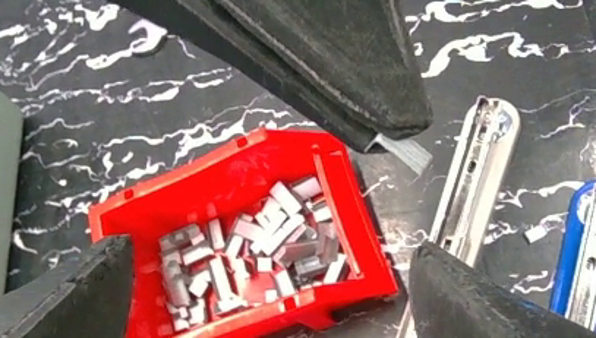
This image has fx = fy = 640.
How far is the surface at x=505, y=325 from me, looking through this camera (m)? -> 0.092 m.
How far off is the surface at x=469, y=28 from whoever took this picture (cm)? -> Somewhere near 48.4 cm.
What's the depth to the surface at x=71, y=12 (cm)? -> Close to 63.7 cm.
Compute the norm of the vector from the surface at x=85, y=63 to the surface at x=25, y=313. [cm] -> Approximately 55.0 cm.
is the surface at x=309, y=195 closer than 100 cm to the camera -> Yes.
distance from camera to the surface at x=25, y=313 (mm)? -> That's 93 mm.
